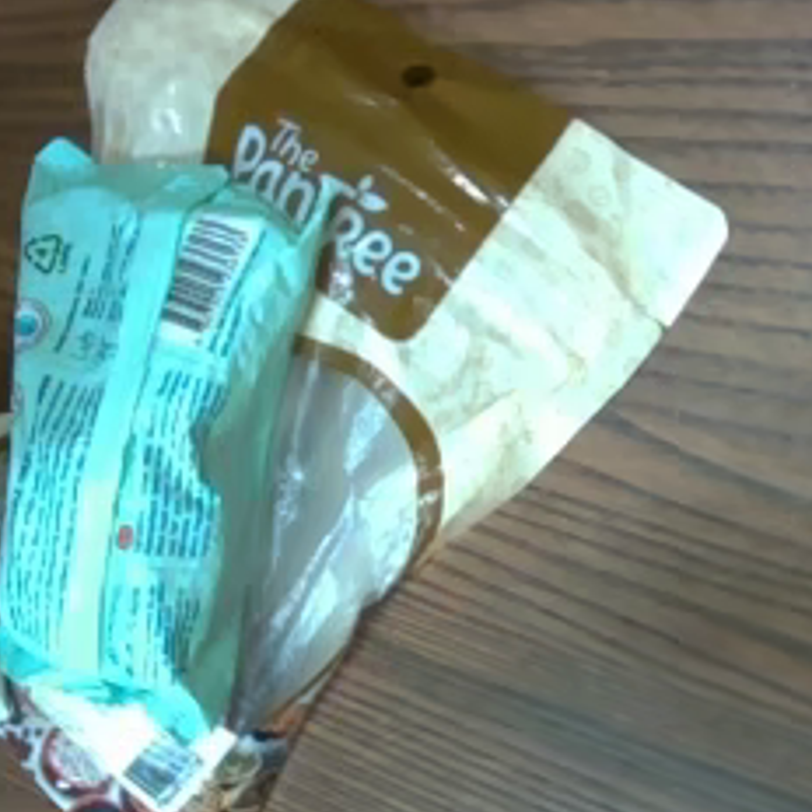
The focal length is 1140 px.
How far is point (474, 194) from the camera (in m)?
0.249
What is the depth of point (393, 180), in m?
0.248
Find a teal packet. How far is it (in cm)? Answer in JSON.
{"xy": [162, 257], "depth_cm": 24.3}
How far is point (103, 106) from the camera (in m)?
0.271
